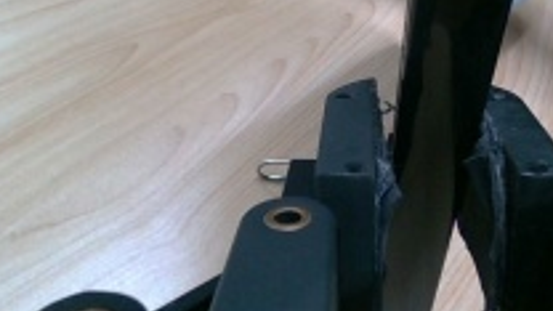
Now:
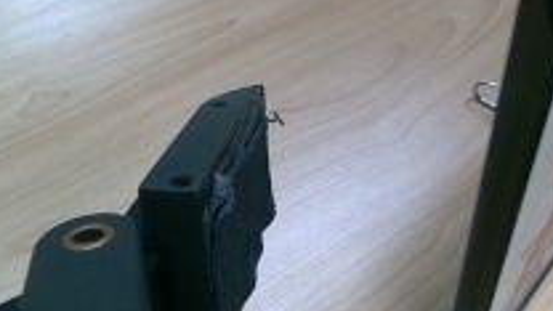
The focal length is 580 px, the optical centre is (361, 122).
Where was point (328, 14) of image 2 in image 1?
[94, 106]
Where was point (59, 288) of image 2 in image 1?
on the gripper
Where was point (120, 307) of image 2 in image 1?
on the gripper
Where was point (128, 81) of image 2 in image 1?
out of view
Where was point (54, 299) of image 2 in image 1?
on the gripper
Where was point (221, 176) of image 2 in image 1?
on the gripper
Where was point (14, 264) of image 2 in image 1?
out of view
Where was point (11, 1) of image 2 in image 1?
out of view
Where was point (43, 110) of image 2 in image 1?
out of view
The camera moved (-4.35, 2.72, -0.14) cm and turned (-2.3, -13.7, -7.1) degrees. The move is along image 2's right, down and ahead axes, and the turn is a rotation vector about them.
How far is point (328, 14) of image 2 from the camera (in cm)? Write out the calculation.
Same point in image 1: (94, 106)
Lens distortion: small
Without the rotation = (94, 106) rotated by (2.3, 13.7, 7.1) degrees = (252, 62)
Shift in x = 252 - 328 = -76 px
Pixels from centre = 252 - 361 = -109 px
Depth = (focal length * move right - pixels from centre * move ahead) / shift = (580 * (-4.35) - (-109) * (-0.14)) / (-76) = (-2523 - 15.26) / (-76) = -2538.26 / (-76) = 33.4 cm
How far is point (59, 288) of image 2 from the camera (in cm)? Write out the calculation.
Same point in image 1: it moves with the camera, so can't triangulate
Depth: about 6.2 cm
